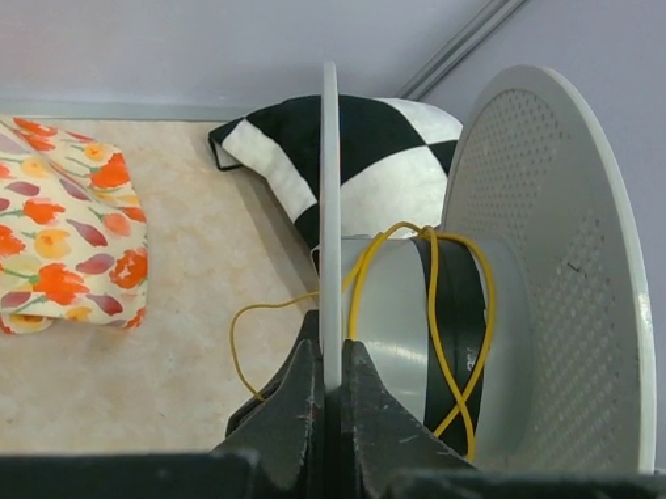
estimated depth of the surface at (391, 70) ... 0.920m
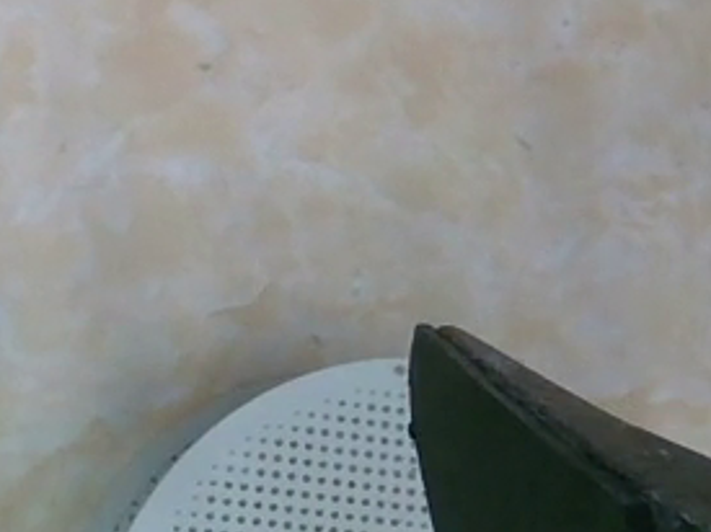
estimated depth of the surface at (477, 14) ... 0.463m
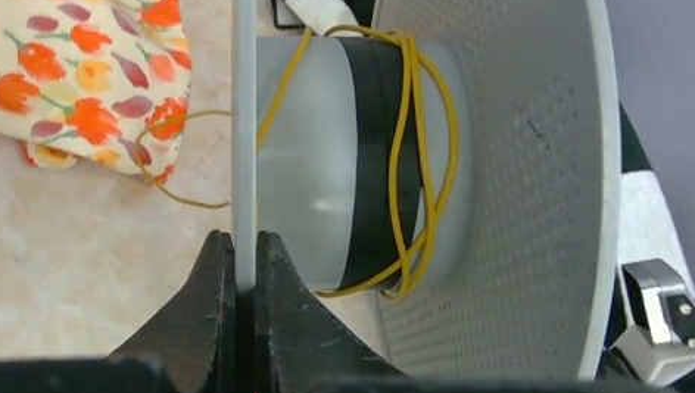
estimated depth of the surface at (173, 217) ... 0.552m
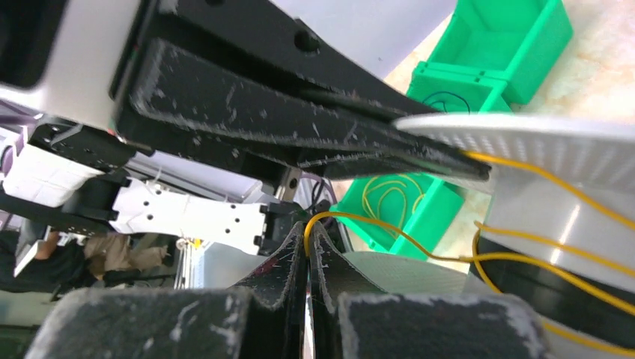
estimated depth of the surface at (585, 49) ... 0.378m
